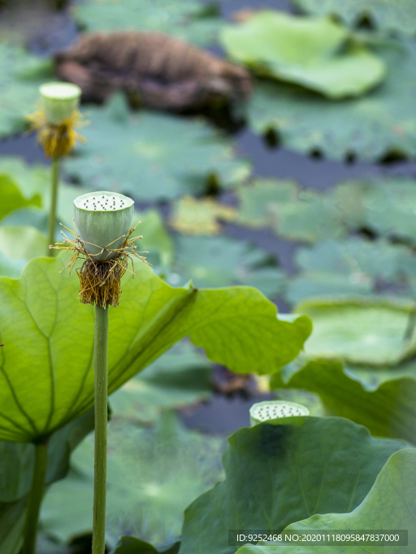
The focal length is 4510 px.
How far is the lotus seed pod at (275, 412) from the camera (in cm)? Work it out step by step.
Edges: (250, 419), (306, 407)
Actual size: about 4.6 cm
Apparent size = sqrt((306 - 250)^2 + (419 - 407)^2) = 57 px
Depth = focal length * actual size / apparent size = 4510 * 4.6 / 57 = 364.0 cm
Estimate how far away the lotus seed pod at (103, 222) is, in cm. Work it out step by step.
Edges: (103, 191), (103, 261)
Actual size: about 5.3 cm
Apparent size = 261 - 191 = 70 px
Depth = focal length * actual size / apparent size = 4510 * 5.3 / 70 = 341.5 cm
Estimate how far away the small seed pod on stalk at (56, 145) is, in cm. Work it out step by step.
Edges: (44, 83), (54, 243)
Actual size: about 13.5 cm
Apparent size = sqrt((54 - 44)^2 + (243 - 83)^2) = 160 px
Depth = focal length * actual size / apparent size = 4510 * 13.5 / 160 = 380.5 cm
